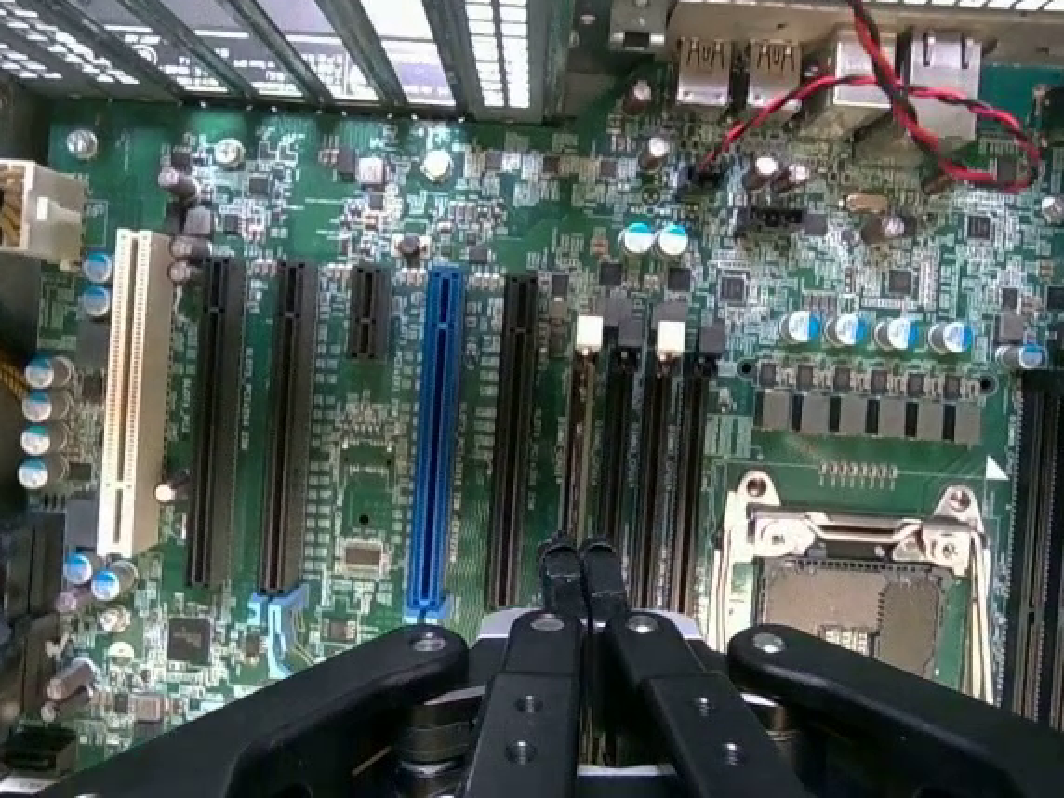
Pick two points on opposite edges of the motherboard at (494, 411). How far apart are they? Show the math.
True size: about 26.6 cm
Opposite edges: (68, 434), (1019, 383)
Size in pixels = sqrt((1019 - 68)^2 + (434 - 383)^2) = 952 px
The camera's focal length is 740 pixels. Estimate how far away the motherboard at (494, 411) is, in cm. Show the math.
Distance from the camera = focal length * true size / size in pixels = 740 * 26.6 / 952 = 20.7 cm
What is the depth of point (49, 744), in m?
0.201
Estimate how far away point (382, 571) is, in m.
0.205
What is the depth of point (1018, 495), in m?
0.201
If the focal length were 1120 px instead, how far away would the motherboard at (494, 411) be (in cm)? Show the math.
Distance from the camera = focal length * true size / size in pixels = 1120 * 26.6 / 952 = 31.3 cm
